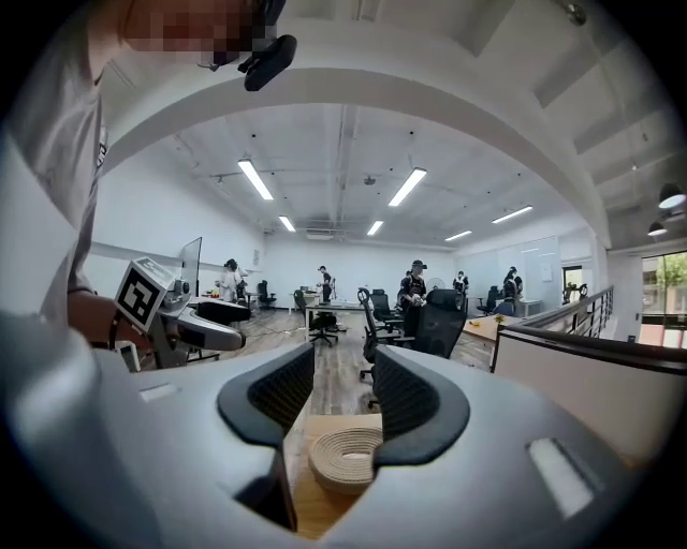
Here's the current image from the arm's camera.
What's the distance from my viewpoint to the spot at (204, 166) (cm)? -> 234.1 cm
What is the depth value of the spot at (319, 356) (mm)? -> 2453 mm
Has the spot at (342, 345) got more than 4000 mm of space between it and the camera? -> no
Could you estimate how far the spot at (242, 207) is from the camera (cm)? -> 410.8 cm
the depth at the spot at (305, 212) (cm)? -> 514.5 cm
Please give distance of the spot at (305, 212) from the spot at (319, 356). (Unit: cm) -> 433.5 cm
